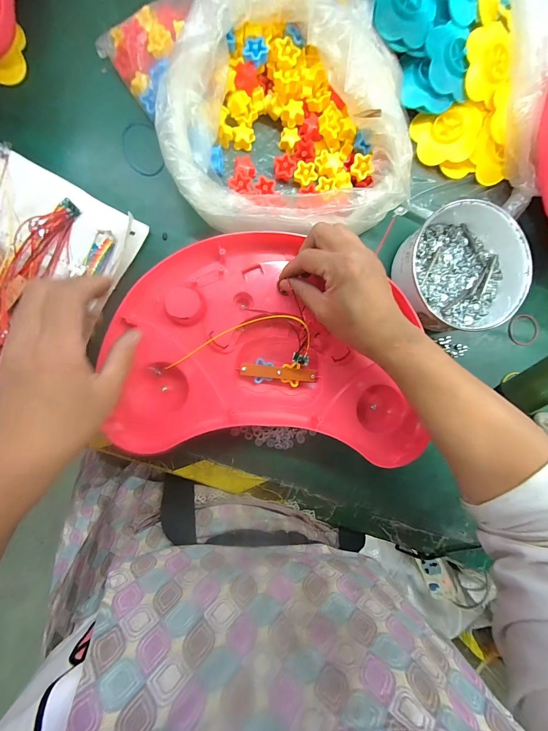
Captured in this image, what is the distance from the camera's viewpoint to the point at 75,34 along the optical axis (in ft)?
1.00

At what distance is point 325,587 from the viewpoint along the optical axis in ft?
0.63

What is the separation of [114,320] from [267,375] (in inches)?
6.17

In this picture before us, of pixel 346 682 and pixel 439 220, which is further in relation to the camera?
pixel 439 220

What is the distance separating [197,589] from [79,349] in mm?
176

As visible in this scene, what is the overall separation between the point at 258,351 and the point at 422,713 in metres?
0.27

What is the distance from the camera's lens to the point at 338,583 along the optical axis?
0.20 m

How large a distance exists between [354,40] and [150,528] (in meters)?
0.51

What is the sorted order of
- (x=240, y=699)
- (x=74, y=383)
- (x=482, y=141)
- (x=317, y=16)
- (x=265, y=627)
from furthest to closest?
(x=482, y=141) → (x=317, y=16) → (x=74, y=383) → (x=265, y=627) → (x=240, y=699)

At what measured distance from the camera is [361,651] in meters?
0.16

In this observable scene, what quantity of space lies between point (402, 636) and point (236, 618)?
0.10m

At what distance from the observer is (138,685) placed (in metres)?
0.14

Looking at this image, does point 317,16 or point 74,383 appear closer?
point 74,383

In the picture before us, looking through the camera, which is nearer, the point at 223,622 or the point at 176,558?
the point at 223,622

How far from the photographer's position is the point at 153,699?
0.14 metres

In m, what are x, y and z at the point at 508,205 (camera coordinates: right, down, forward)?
(0.293, -0.200, 0.361)

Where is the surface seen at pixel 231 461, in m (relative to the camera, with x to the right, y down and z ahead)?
(-0.049, 0.111, 0.334)

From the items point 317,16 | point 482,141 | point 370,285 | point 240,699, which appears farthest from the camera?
point 482,141

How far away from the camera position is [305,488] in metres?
0.35

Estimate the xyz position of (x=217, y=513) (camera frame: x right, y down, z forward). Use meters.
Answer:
(-0.057, 0.151, 0.294)

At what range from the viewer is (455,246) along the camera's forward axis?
0.37 metres

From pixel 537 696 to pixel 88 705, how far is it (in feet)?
0.80

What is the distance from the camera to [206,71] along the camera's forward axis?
274 mm
